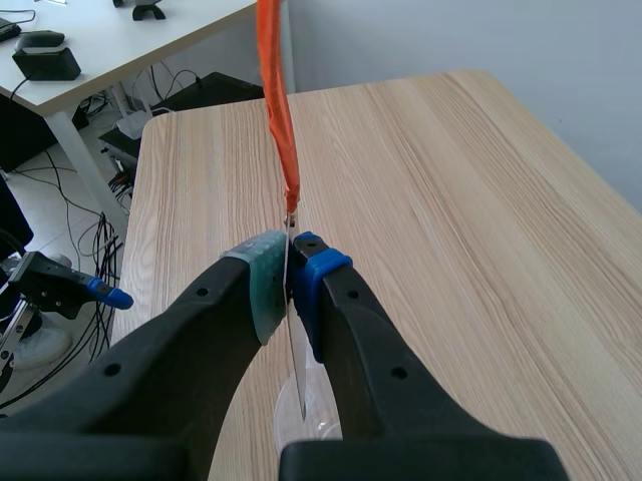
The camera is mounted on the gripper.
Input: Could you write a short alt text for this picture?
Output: A black robotic gripper holds a thin item with an orange upper part above a light wood tabletop.
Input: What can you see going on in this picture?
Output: A black gripper with blue and teal pieces at its fingertips is pinching a thin object with an orange upper part over a wooden table, with a white desk and tangled cables in the background.
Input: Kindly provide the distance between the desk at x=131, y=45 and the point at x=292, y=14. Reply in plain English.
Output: Approximately 582 mm.
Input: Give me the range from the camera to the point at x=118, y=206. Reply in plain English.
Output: 928 mm.
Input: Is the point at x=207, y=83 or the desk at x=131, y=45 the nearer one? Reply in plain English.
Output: The closer one is the desk at x=131, y=45.
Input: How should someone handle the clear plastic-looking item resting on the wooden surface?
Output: Lift it gently by its rim so it doesn't get squeezed or cracked.
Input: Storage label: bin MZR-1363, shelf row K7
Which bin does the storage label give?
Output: Bin MZR-1363
